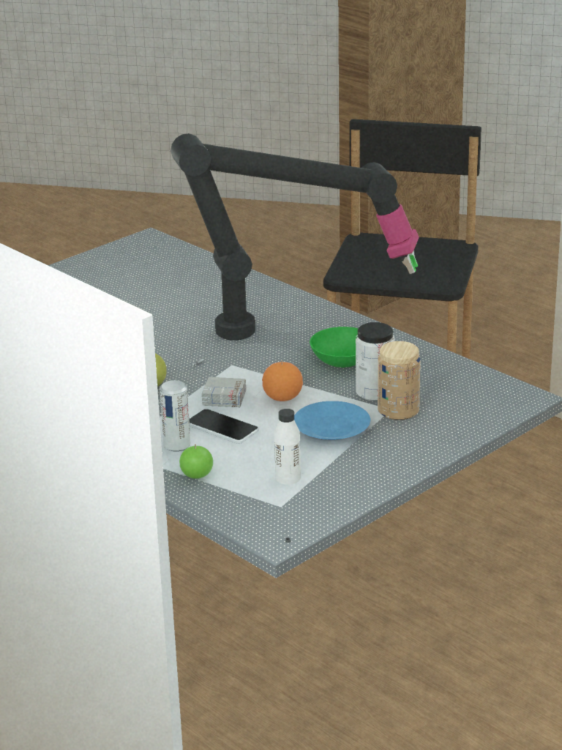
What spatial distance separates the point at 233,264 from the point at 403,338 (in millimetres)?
415

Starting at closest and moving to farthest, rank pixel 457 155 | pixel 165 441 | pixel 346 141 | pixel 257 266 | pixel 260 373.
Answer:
pixel 165 441 → pixel 260 373 → pixel 457 155 → pixel 346 141 → pixel 257 266

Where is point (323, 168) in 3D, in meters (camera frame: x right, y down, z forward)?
(0.093, -0.449, 3.368)

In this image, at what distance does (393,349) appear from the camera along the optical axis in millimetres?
3077

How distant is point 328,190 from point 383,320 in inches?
44.83

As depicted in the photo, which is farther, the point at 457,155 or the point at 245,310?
the point at 457,155

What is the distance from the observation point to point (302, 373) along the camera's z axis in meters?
3.299

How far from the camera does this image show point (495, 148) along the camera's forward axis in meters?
6.284

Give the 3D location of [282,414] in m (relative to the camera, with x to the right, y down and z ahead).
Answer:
(0.002, 0.074, 2.854)

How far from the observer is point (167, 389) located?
116.87 inches

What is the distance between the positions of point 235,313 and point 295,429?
624 mm

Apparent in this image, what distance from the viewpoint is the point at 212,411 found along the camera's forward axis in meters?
3.142

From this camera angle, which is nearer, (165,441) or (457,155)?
(165,441)

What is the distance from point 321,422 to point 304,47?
348.6cm

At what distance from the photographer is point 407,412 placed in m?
3.100

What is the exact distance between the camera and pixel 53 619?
2.792 m

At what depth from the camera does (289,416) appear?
2849 millimetres
